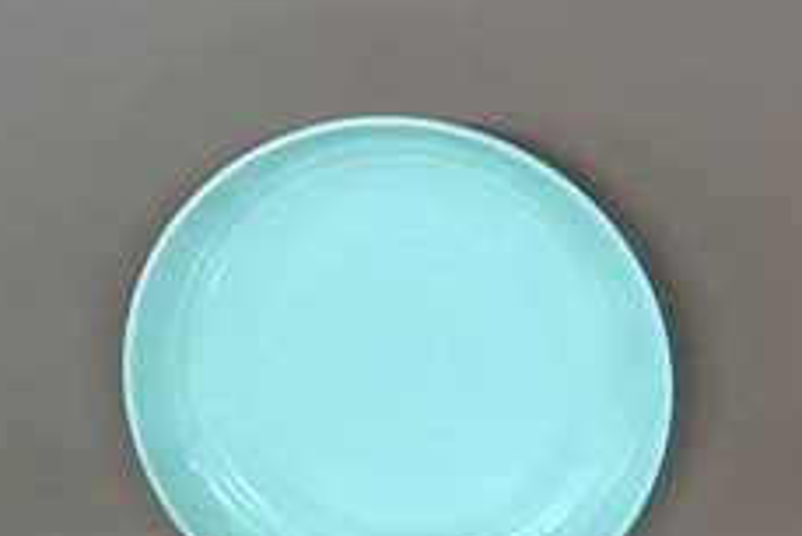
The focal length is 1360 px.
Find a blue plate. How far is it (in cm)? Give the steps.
Position in the image: (397, 369)
Opposite edges: (124, 380), (670, 380)
Apparent size = 670 - 124 = 546 px
Actual size ≈ 19.9 cm
Distance from the camera = focal length × actual size / apparent size = 1360 × 19.9 / 546 = 49.6 cm
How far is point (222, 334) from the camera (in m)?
0.505
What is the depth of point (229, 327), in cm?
50.4
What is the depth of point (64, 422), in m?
0.523
